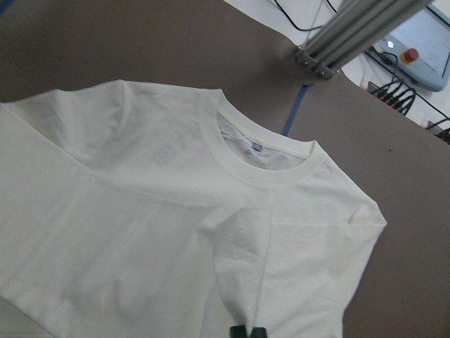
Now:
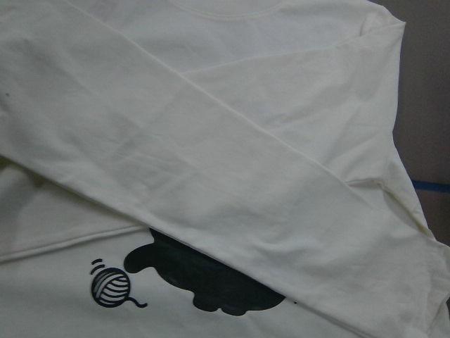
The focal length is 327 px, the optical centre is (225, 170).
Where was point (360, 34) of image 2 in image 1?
[349, 221]
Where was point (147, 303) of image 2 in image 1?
out of view
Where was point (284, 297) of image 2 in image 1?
out of view
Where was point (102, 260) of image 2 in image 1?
out of view
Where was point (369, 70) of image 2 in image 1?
[345, 253]
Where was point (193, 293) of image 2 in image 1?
out of view
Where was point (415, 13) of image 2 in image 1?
[398, 213]
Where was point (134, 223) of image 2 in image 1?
out of view
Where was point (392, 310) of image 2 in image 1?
out of view
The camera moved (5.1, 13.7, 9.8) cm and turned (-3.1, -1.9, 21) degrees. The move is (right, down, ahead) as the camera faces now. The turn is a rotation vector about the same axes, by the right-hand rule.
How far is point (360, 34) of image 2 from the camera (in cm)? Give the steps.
Same point in image 1: (349, 221)
Lens distortion: small
Without the rotation = (349, 221) rotated by (3.1, 1.9, -21) degrees = (368, 154)
Shift in y = 154 − 34 = 120 px
Pixels from centre = 154 − 170 = -16 px
Depth = (focal length × move down − pixels from centre × move ahead) ÷ shift = (327 × 13.7 − (-16) × 9.8) ÷ 120 = (4479.9 − (-156.8)) ÷ 120 = 4636.7 ÷ 120 = 38.6 cm
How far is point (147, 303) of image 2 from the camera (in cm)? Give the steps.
Same point in image 1: out of view, so can't triangulate
Estimated depth ≈ 26.8 cm
